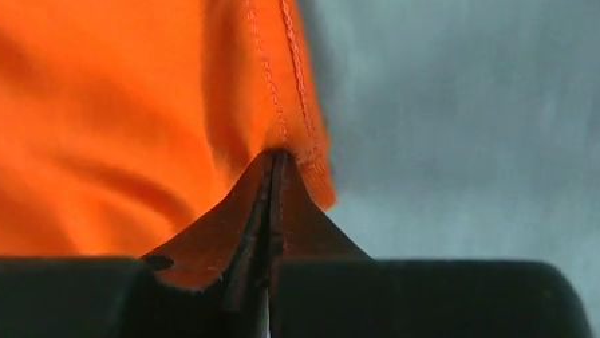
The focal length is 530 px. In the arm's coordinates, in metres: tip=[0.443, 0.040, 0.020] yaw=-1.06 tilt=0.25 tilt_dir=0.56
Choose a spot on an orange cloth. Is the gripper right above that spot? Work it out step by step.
Orange cloth: pixel (82, 47)
Going straight down, the gripper lands at: (275, 156)
Error right in the picture ≈ -0.047 m
Error up in the picture ≈ 0.037 m
Picture right, in the arm's axes = (cos(yaw), sin(yaw)) = (cos(-1.06), sin(-1.06)) = (0.489, -0.872)
Picture up, in the arm's axes = (-sin(yaw), cos(yaw)) = (0.872, 0.489)
Move = error right · picture right + error up · picture up = -0.047 · (0.489, -0.872) + 0.037 · (0.872, 0.489) = (0.009, 0.059) m
Target = tip + move = (0.443, 0.040) + (0.009, 0.059) = (0.452, 0.099) m
Length of the move = √(0.009² + 0.059²) = 0.060 m
Lined up (within 0.02 m)? 0.060 ≥ 0.02, so no
